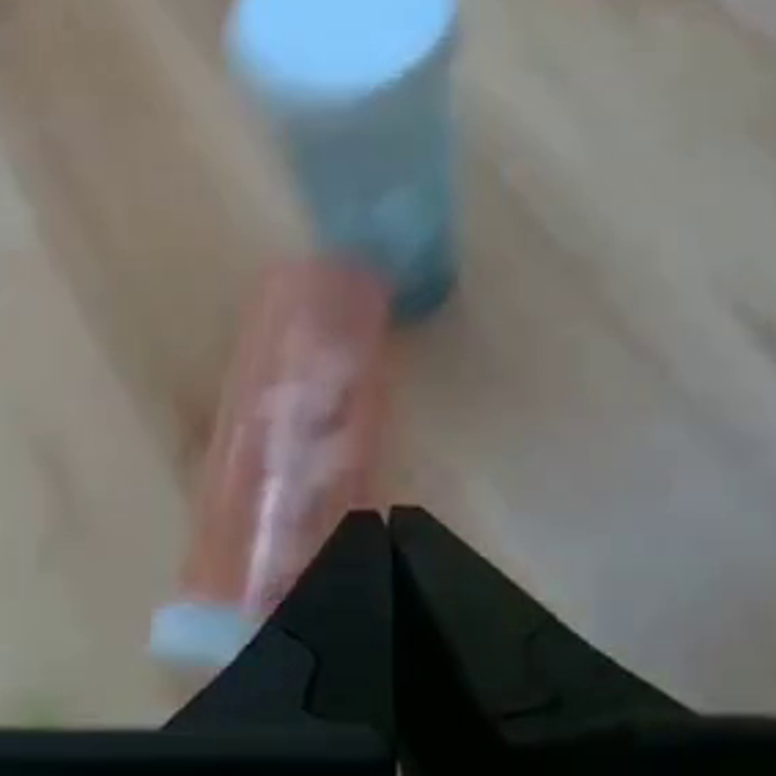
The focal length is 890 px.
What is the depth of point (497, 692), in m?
0.06
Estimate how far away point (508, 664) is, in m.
0.07
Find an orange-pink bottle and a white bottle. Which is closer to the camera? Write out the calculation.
Orange-pink bottle: at (302, 393), depth ~ 13.3 cm
White bottle: at (341, 37), depth ~ 10.2 cm
Depths: 10.2 < 13.3
Answer: white bottle
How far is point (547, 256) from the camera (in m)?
0.16
